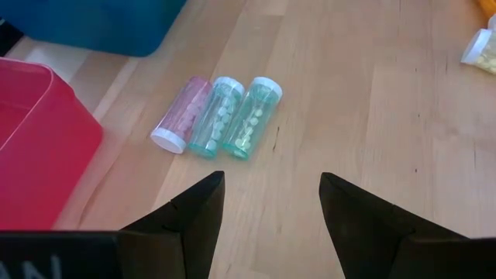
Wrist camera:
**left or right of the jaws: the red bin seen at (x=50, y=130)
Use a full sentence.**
The red bin seen at (x=50, y=130) lies to the gripper's left.

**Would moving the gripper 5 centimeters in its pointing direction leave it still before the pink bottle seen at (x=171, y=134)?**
yep

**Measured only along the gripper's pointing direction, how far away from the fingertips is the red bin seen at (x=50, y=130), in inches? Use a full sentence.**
Projected onto the approach axis, the distance from the fingertips to the red bin seen at (x=50, y=130) comes to 2.3 inches.

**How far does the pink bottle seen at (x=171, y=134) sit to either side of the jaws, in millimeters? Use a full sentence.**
Lining my fingers up with the pink bottle seen at (x=171, y=134) takes a sideways move of 69 millimeters left.

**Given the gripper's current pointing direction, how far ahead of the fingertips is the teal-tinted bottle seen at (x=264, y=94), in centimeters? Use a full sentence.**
The approach depth from the fingertips to the teal-tinted bottle seen at (x=264, y=94) is about 10.1 centimeters.

